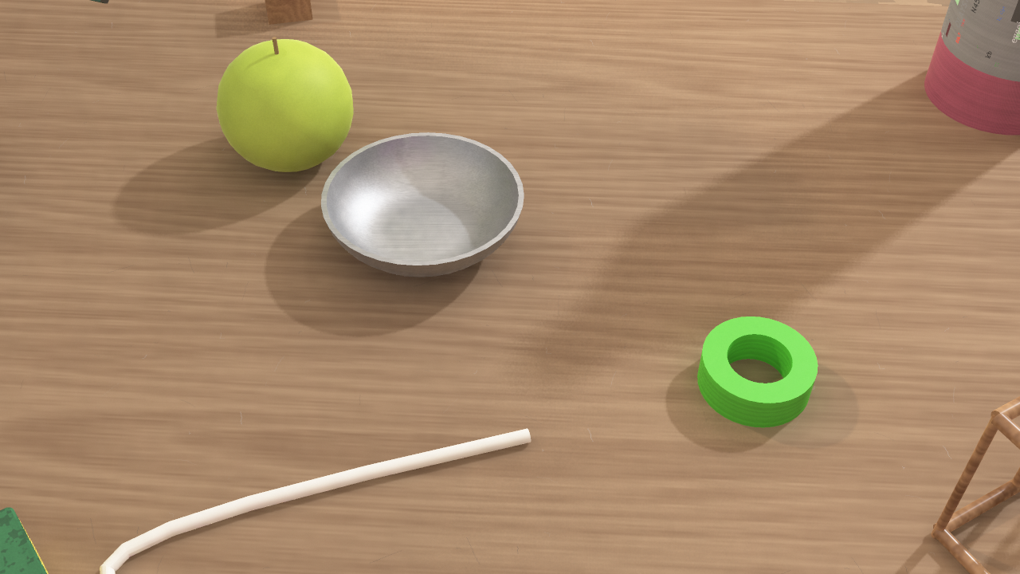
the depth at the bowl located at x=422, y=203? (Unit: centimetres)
around 64.3 cm

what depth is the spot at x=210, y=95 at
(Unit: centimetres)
around 72.4 cm

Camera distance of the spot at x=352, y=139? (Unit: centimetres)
around 69.2 cm

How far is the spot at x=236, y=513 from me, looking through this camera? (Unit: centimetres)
around 49.5 cm

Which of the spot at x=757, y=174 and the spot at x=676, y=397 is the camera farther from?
the spot at x=757, y=174

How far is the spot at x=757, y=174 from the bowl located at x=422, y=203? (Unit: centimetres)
around 20.5 cm

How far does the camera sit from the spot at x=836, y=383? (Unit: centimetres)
around 55.5 cm

